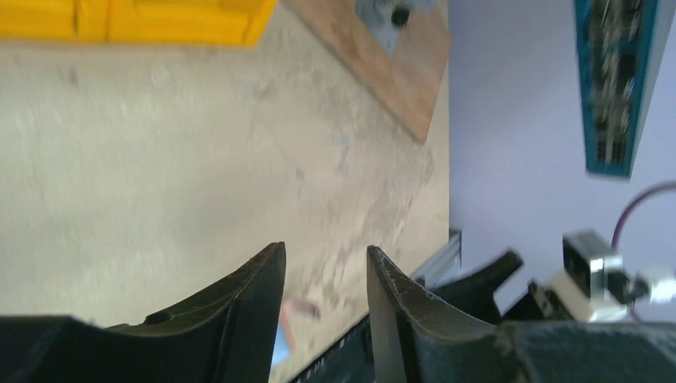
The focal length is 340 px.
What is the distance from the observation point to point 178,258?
30.5cm

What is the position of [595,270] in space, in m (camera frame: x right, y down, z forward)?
(0.184, 0.056, 0.247)

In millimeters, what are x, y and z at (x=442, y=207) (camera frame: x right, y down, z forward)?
(213, 29, 739)

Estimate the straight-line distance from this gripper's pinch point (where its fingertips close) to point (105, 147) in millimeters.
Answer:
208

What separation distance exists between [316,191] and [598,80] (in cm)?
30.2

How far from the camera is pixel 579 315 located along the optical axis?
0.872 ft

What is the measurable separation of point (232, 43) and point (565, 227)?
26.43 inches

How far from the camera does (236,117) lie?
335mm

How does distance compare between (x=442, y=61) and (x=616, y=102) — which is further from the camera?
(x=442, y=61)

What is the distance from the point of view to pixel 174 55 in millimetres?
283

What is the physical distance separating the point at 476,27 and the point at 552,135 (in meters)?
0.251

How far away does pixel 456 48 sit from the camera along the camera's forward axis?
0.693m

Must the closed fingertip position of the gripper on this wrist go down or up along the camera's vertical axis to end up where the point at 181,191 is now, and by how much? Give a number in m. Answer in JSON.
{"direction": "up", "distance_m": 0.027}

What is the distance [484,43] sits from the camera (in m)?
0.657

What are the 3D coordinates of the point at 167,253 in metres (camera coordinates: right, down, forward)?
(-0.154, 0.051, 0.297)

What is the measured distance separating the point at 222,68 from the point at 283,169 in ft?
0.400

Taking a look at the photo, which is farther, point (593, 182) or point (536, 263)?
point (536, 263)

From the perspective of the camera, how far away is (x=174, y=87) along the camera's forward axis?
286mm

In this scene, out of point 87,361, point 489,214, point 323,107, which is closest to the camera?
point 87,361

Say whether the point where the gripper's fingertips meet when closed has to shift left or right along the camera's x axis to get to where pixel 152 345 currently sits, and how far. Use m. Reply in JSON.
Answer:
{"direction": "left", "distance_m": 0.016}

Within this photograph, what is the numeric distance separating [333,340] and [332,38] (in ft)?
1.343

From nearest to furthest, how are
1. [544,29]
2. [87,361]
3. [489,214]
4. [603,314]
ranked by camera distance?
[87,361], [603,314], [544,29], [489,214]

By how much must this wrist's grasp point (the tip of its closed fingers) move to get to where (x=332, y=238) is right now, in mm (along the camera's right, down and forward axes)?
(-8, 35, 319)

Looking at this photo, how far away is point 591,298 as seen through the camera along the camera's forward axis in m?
0.257

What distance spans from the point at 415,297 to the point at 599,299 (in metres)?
0.247

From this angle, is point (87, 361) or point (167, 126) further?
point (167, 126)

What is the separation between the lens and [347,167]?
47.4 cm
